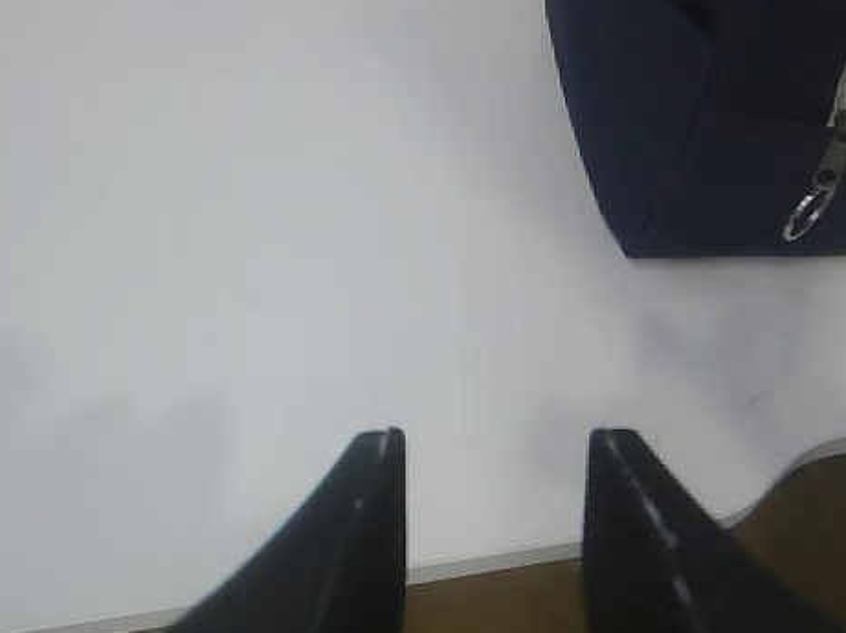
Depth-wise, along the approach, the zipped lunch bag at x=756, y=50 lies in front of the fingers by 21.9 cm.
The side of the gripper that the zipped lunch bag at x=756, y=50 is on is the right.
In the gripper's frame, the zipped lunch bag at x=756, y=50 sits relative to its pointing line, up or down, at 3.1 cm up.
